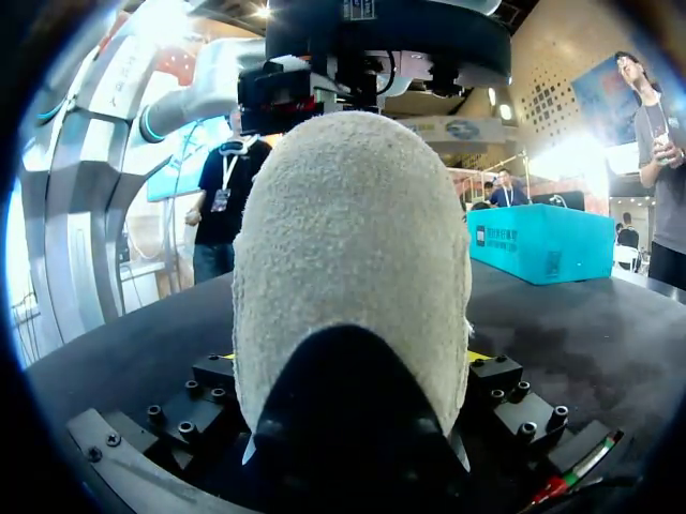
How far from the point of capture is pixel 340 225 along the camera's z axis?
4.8 centimetres

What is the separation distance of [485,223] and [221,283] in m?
0.626

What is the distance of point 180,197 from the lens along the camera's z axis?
1.451m

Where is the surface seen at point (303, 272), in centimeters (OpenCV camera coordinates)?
(-1.2, 0.2, 4.7)

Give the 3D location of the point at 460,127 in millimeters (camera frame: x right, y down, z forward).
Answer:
(2966, -3945, 5219)

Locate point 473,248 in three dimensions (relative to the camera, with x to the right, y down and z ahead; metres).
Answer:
(0.330, -0.042, 0.589)

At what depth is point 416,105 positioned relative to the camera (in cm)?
543.2

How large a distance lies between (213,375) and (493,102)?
6808 millimetres

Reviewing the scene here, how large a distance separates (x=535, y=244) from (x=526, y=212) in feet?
0.205

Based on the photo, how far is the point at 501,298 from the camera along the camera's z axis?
0.886 ft

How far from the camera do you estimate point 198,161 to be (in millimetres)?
1391

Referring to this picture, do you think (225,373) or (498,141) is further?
(498,141)

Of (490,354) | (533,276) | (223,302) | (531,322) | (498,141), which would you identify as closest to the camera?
(490,354)

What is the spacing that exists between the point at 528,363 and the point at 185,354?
283mm

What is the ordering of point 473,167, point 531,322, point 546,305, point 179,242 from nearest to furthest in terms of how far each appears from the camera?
point 531,322 → point 546,305 → point 179,242 → point 473,167

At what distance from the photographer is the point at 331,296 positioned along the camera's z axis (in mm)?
46

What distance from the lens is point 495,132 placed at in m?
4.385

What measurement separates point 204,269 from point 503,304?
1323mm

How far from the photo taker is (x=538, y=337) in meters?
0.154

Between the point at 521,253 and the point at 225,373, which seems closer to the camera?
the point at 225,373

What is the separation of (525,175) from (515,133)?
1145mm

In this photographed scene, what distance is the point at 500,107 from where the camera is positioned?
3959mm

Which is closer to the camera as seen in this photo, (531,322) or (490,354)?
(490,354)
